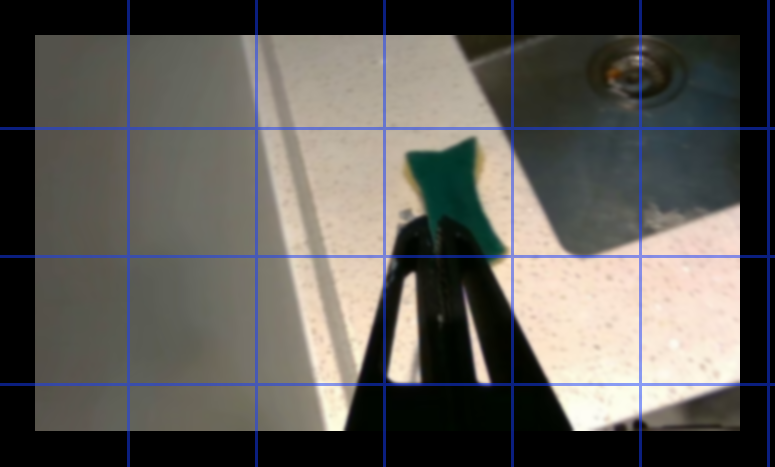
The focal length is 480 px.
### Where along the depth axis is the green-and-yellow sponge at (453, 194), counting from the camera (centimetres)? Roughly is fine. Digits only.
35

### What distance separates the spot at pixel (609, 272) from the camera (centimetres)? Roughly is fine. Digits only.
31

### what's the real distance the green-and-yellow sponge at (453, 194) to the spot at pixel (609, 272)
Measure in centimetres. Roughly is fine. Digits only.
12

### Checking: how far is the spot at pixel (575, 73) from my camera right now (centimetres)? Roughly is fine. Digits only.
66

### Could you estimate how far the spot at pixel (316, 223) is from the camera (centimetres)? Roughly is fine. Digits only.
36

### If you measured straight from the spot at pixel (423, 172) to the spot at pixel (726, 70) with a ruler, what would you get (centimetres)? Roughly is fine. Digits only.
50

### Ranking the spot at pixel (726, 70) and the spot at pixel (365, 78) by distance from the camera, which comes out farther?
spot at pixel (726, 70)

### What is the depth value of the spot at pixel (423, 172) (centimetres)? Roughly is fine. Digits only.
36

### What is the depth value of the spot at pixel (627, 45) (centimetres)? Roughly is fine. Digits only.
66

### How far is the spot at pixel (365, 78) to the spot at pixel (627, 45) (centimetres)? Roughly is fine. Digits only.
44

